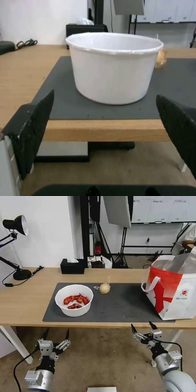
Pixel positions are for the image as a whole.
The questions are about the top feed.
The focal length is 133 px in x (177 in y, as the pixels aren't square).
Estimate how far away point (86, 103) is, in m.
0.296
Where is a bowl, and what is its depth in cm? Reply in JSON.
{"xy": [114, 66], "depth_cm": 24.5}
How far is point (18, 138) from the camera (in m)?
0.075
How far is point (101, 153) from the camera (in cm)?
124.1
